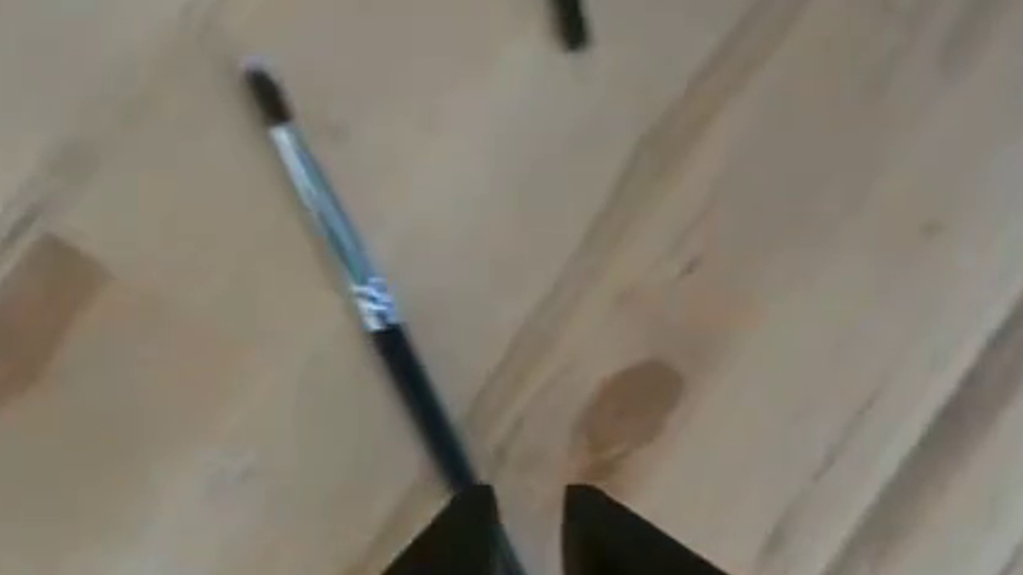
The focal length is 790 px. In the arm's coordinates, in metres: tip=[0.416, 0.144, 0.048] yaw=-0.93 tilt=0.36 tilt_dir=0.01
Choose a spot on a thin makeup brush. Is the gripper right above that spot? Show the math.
Thin makeup brush: at (371, 296)
Spot straight below the gripper: (464, 454)
Offset right in the picture ≈ -0.019 m
Offset up in the picture ≈ 0.032 m
Picture right, in the arm's axes = (cos(yaw), sin(yaw)) = (cos(-0.93), sin(-0.93)) = (0.598, -0.802)
Picture up, in the arm's axes = (-sin(yaw), cos(yaw)) = (0.802, 0.598)
Move = offset right · picture right + offset up · picture up = -0.019 · (0.598, -0.802) + 0.032 · (0.802, 0.598) = (0.014, 0.034) m
Goal = tip + move = (0.416, 0.144) + (0.014, 0.034) = (0.430, 0.178) m
Length of the move = √(0.014² + 0.034²) = 0.037 m
Lined up (within 0.02 m)? 0.037 ≥ 0.02, so no
